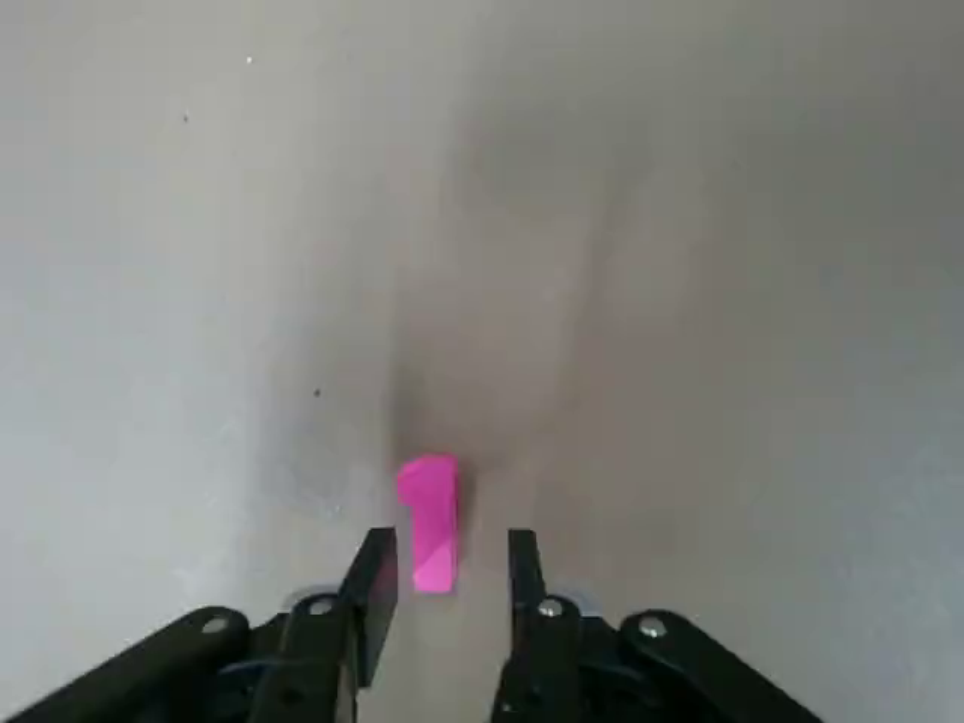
**Shift the hand to face the pink rectangular block: how much over and up or down? In cm, please. Use a full sentence.**
The lateral and vertical move bringing the gripper in line with the pink rectangular block is 0.8 centimeters left and 1.8 centimeters up.

**i need the depth for the pink rectangular block
In cm, please. Use a full sentence.**
The range from the camera to the pink rectangular block is 16.7 centimeters.

